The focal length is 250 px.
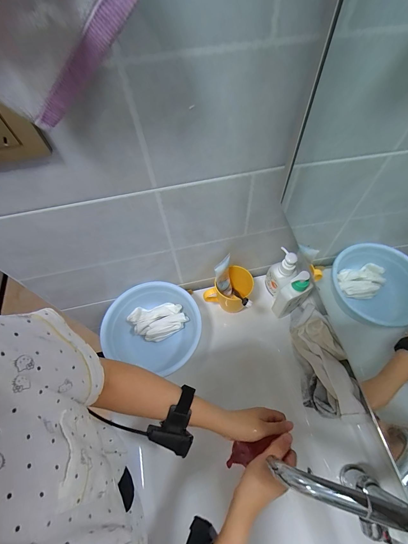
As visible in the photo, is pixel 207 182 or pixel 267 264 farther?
pixel 267 264

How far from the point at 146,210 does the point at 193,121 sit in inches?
6.09

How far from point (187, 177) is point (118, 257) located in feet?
0.70

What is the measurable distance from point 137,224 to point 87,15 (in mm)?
266

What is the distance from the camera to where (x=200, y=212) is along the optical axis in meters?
0.44

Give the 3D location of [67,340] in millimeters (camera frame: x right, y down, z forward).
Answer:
(-172, 88, 322)

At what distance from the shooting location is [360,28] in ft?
0.85

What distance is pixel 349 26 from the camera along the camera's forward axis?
25.6 centimetres

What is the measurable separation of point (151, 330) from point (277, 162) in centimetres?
42.3

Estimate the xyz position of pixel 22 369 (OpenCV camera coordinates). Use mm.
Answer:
(-160, 87, 225)

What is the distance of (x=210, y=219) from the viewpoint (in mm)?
458

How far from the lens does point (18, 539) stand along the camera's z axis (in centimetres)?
18.9

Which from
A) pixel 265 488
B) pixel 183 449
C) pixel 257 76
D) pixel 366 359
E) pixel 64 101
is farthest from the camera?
pixel 366 359

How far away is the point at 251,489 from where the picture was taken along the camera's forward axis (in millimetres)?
329

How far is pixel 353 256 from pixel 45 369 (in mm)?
658

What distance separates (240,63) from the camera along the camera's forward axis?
0.861 ft

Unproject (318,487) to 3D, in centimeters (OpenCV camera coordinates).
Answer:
(13.4, 25.3, 27.6)

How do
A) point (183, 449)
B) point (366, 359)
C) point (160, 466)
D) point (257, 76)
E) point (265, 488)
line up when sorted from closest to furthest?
point (257, 76)
point (265, 488)
point (183, 449)
point (160, 466)
point (366, 359)

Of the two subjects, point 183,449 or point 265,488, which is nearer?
point 265,488

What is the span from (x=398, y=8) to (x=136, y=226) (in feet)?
1.31

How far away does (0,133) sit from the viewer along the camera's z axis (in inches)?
10.55

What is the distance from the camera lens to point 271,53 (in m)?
0.26

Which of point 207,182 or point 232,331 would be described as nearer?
point 207,182
